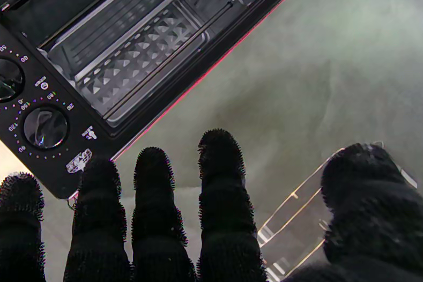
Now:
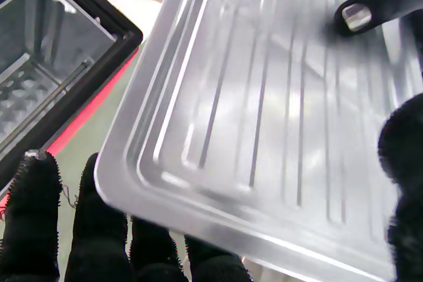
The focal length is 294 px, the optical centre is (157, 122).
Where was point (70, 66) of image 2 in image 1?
[213, 5]
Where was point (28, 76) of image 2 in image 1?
[171, 14]
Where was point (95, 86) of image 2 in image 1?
[255, 19]
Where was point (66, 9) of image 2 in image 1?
out of view
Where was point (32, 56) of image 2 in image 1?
out of view
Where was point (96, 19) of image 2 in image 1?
out of view
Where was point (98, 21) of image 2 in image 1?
out of view
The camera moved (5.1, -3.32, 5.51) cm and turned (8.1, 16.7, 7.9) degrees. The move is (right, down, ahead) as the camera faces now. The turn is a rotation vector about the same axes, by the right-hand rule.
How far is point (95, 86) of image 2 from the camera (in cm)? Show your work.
In image 1: (255, 19)
Lens distortion: small
With the camera's turn undone = (255, 19) rotated by (-8.1, -16.7, -7.9) degrees = (153, 62)
Disparity in x = 153 - 95 = 58 px
Pixels from centre = 153 - 157 = -4 px
Depth = (focal length * move right - pixels from centre * move ahead) / disparity = (294 * 5.1 - (-4) * 5.51) / 58 = (1499.4 - (-22.04)) / 58 = 1521.44 / 58 = 26.2 cm
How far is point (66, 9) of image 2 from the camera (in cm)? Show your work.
In image 1: out of view, so can't triangulate
Estimated depth: about 29.9 cm
